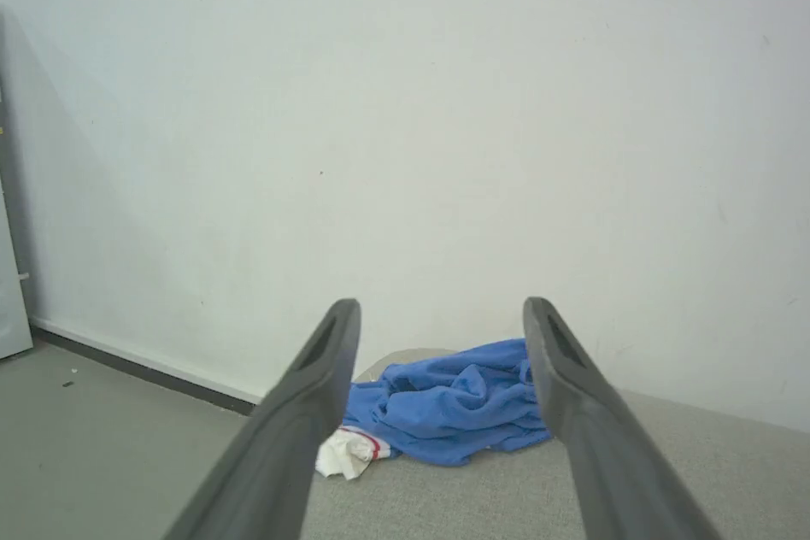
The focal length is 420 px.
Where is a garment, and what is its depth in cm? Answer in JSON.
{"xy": [446, 402], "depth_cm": 35.1}
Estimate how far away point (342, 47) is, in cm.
69.6
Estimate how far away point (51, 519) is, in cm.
69.3
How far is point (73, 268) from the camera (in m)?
1.085
